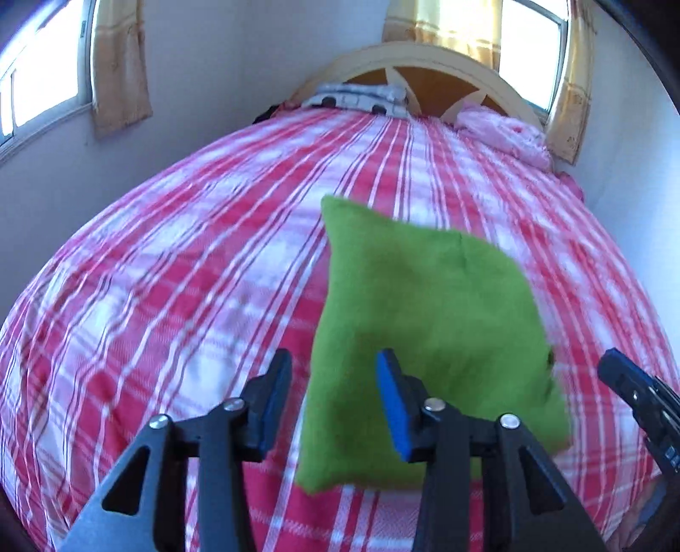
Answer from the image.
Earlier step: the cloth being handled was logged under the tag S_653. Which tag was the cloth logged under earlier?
The cloth was logged under the tag S_653.

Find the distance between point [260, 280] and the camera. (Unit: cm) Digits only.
26.2

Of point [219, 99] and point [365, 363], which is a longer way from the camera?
point [219, 99]

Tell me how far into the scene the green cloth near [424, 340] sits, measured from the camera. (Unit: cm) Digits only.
15.2

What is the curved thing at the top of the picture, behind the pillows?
A wooden headboard

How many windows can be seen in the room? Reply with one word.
Two

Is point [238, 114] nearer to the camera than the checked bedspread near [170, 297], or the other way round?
checked bedspread near [170, 297]

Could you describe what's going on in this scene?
A large bed with a red, pink and white plaid cover fills most of a bedroom, with a curved wooden headboard at the far end and bright windows with yellowish curtains. A green cloth lies on the near part of the bed, and dark gripper fingers reach in from the bottom and right edges.

